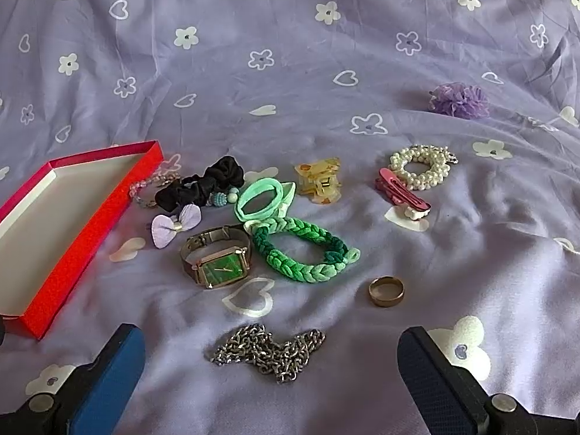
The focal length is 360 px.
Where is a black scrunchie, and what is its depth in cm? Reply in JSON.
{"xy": [223, 175], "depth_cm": 32.1}
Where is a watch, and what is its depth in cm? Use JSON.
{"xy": [226, 266], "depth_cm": 25.0}
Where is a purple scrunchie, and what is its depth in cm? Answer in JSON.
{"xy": [464, 101], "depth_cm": 36.8}
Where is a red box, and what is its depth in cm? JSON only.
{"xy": [21, 266], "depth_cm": 32.5}
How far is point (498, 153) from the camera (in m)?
0.314
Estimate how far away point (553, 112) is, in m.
0.399
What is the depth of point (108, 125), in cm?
54.3
